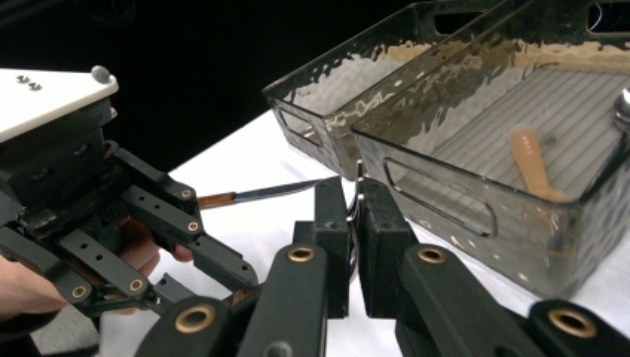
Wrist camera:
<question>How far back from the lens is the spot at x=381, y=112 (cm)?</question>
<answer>~25.4 cm</answer>
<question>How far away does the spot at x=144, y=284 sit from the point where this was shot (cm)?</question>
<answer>~14.4 cm</answer>
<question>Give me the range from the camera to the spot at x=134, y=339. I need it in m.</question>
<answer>~0.269 m</answer>
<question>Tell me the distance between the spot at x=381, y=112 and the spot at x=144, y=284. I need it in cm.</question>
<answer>~19.7 cm</answer>
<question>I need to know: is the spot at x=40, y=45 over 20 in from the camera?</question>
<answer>Yes</answer>
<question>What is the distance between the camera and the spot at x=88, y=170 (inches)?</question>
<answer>~7.0 in</answer>
